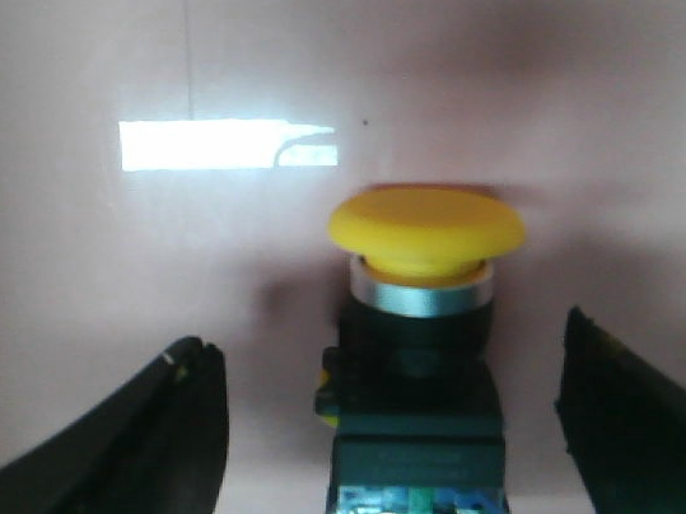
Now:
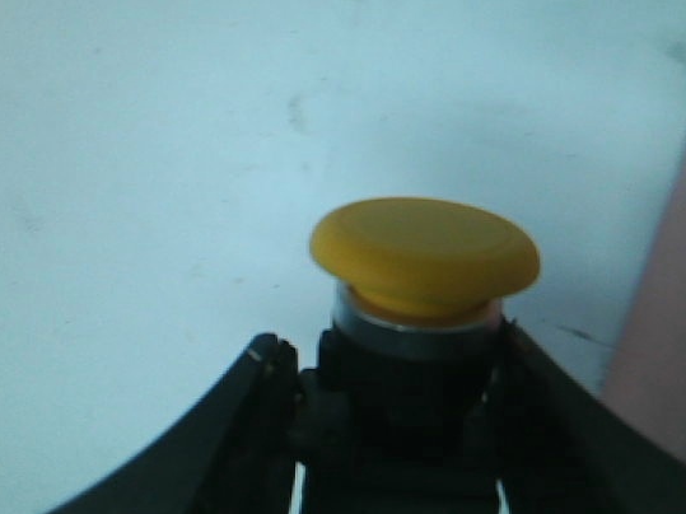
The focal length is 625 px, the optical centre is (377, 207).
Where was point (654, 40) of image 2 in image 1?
out of view
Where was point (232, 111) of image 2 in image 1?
out of view
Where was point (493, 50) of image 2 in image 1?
out of view
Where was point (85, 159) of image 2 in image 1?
out of view
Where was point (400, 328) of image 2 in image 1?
moved
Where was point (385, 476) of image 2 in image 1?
moved
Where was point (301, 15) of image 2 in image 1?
out of view
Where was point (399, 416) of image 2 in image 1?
moved
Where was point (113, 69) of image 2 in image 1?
out of view
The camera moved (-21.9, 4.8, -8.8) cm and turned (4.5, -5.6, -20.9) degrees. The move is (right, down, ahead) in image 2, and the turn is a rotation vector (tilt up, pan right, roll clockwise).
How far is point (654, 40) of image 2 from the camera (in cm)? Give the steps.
In image 1: out of view, so can't triangulate
Estimated depth ≈ 24.8 cm
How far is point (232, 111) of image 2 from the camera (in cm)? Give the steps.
In image 1: out of view, so can't triangulate
Estimated depth ≈ 27.2 cm
